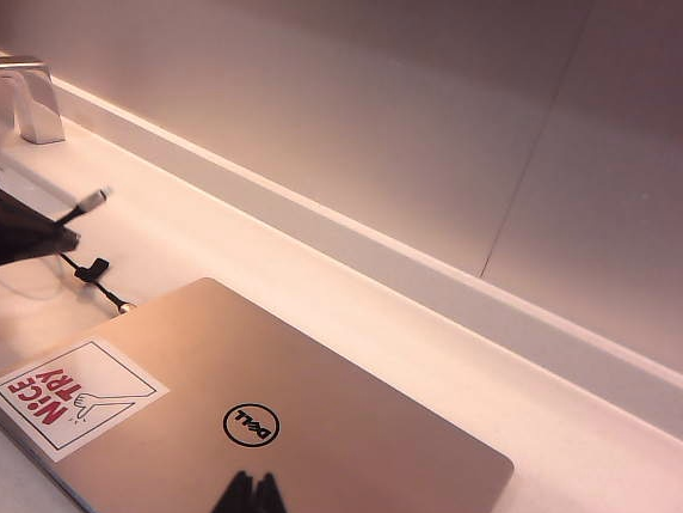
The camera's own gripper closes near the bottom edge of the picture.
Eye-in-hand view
How far away from the fingertips is the round logo at 250,425, in m? Answer: 0.297
